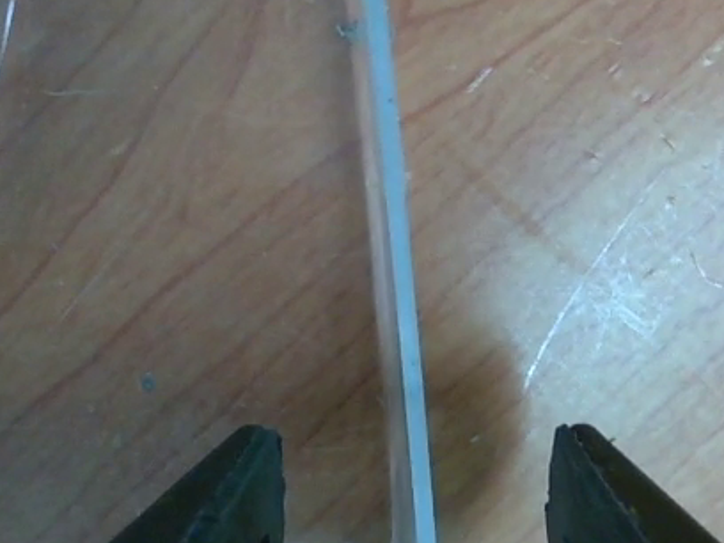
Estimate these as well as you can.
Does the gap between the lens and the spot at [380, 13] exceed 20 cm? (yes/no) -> no
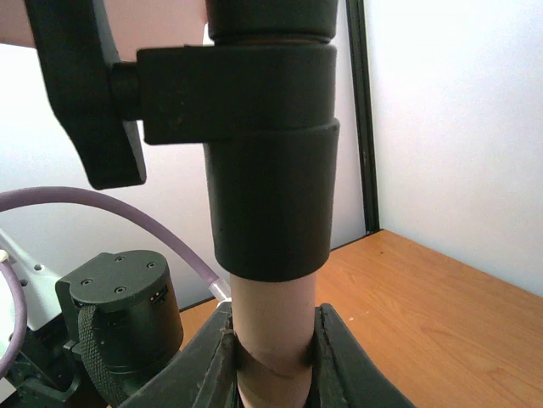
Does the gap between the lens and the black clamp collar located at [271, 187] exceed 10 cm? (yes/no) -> no
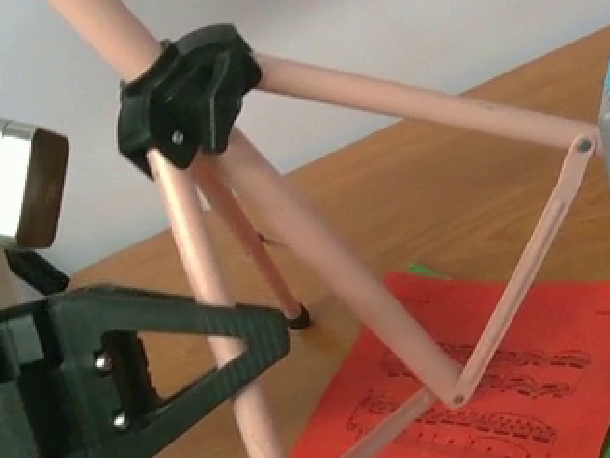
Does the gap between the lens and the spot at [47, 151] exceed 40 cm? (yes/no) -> no
